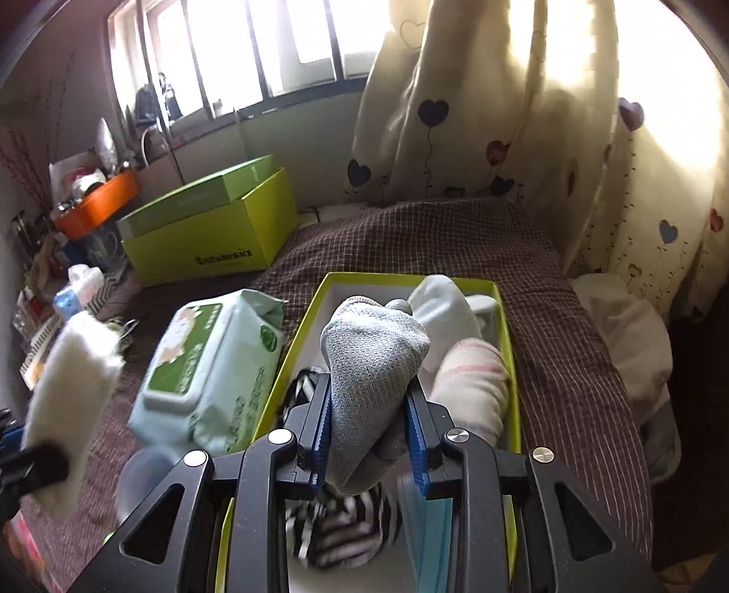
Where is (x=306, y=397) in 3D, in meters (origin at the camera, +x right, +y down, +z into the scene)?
(-0.037, 0.065, 0.173)

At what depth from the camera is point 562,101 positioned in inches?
11.45

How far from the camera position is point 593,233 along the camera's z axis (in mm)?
425

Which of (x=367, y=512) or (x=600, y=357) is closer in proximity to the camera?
(x=367, y=512)

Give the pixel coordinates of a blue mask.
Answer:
[430,535]

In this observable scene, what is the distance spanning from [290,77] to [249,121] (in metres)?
0.114

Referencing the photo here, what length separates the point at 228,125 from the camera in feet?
1.427

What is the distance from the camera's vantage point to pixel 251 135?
44.6 centimetres

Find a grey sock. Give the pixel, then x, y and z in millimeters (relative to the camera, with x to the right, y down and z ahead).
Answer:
[371, 378], at (2, 30, 102)

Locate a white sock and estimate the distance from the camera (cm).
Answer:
(439,299), 19.8 cm

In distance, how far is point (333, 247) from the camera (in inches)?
11.98

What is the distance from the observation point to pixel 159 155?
1.565 feet

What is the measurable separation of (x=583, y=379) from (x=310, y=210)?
1.531 ft

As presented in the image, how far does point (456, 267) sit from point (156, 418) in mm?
301

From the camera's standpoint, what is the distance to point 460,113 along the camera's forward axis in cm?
32.4

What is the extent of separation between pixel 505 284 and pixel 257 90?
522mm

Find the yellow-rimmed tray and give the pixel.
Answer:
[504,318]

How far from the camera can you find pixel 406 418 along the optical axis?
10.0 cm

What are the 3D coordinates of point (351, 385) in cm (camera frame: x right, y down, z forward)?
(-0.5, 3.3, 10.2)

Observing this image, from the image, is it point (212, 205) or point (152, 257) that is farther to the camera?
point (152, 257)

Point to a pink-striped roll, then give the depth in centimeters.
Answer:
(472, 378), 14.7 centimeters
